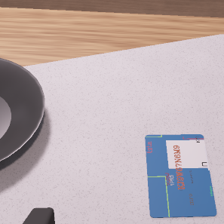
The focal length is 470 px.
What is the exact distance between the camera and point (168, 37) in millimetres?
525

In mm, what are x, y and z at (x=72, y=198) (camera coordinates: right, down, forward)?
(-31, 70, 380)

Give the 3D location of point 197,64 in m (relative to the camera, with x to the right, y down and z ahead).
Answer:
(0.092, -0.051, 0.492)

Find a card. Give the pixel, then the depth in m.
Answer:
[179, 176], 0.392 m

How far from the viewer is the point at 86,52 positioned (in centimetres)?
50.8

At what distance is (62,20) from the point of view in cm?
54.7

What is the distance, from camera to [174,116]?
44.1 cm

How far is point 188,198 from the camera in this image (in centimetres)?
37.7

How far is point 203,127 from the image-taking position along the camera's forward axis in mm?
431

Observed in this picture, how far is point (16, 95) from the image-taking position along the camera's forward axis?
1.473ft

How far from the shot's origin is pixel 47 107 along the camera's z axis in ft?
1.48
